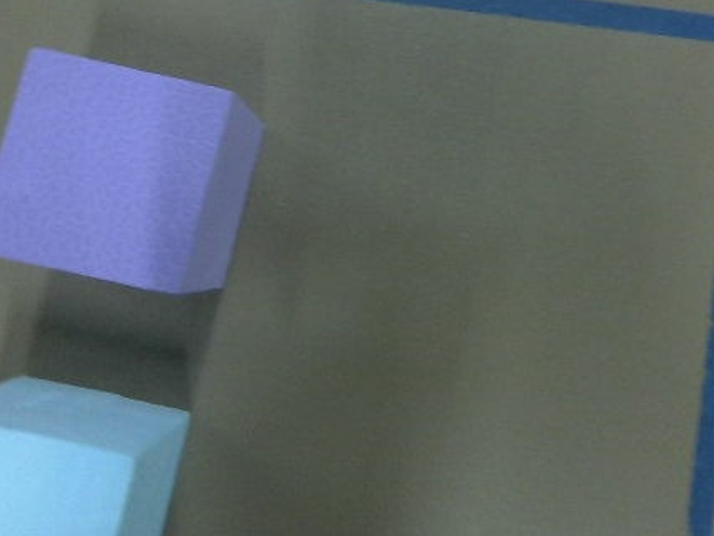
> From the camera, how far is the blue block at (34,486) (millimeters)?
About 212 mm.
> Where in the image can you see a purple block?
(118,172)
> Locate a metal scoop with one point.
I can't tell, because I don't see any metal scoop.
